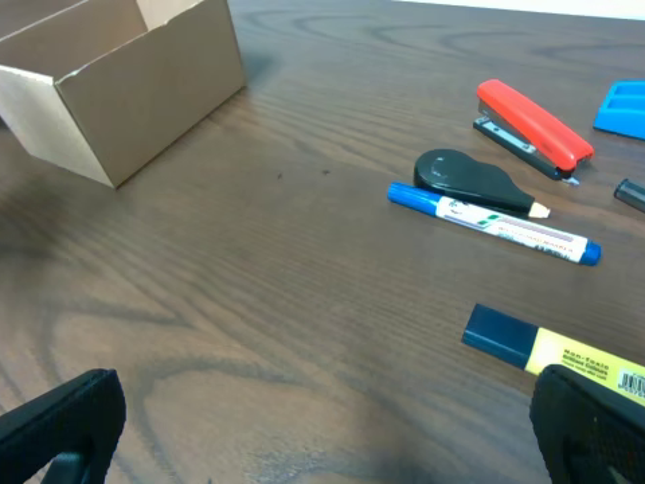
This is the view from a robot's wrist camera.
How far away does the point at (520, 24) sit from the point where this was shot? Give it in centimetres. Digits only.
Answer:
50.4
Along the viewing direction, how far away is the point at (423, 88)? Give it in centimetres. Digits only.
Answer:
43.0
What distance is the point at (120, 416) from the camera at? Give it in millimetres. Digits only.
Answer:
97
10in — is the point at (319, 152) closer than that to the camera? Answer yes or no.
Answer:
No
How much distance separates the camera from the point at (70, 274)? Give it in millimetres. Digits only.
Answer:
313
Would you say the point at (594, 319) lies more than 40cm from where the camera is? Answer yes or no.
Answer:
No
